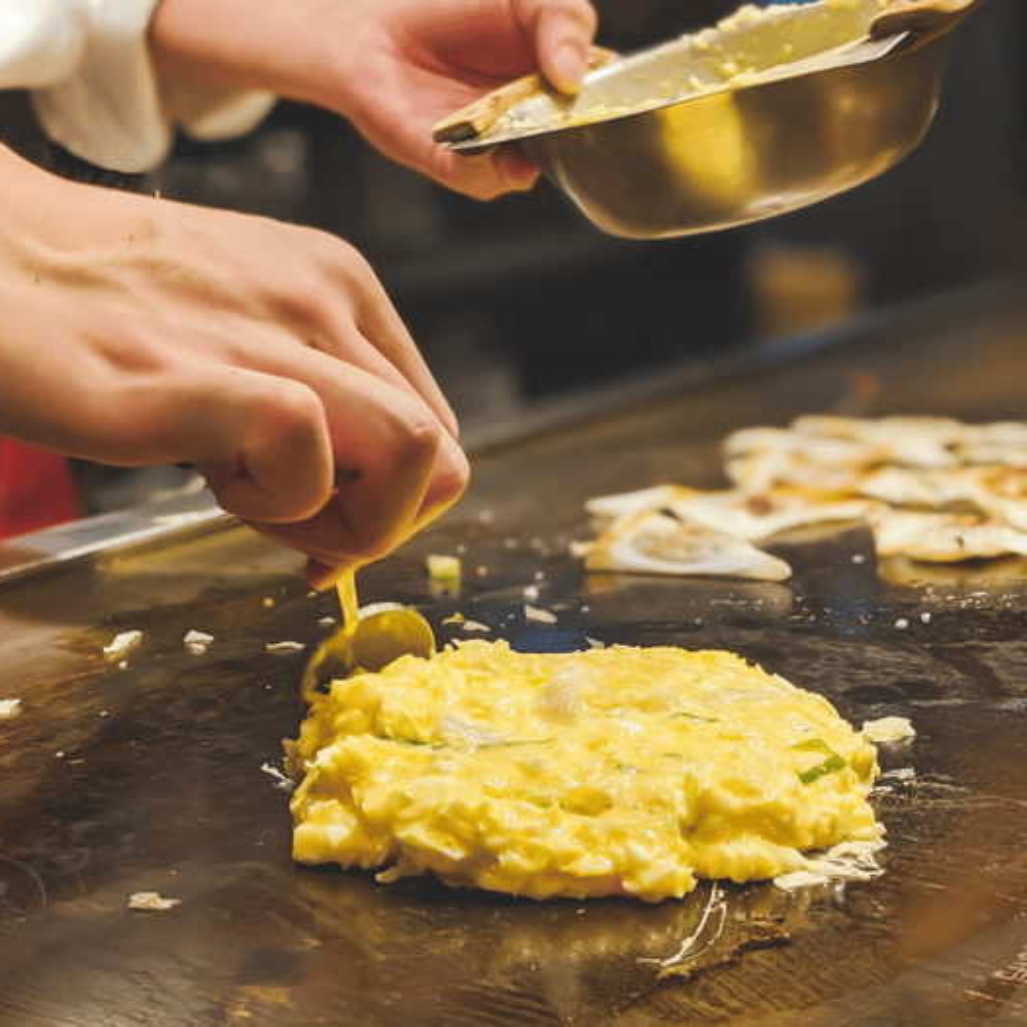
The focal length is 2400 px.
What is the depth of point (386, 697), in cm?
58.5
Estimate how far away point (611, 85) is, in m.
0.737
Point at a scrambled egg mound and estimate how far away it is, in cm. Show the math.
Pixel: (576, 769)
Edge pixels: (288, 769), (869, 775)
Size in the image = √((869 − 288)² + (775 − 769)²) = 581 px
True size ≈ 13.5 cm
Distance from the camera = focal length × true size ÷ size in the image = 2400 × 13.5 ÷ 581 = 55.8 cm
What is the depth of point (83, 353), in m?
0.507
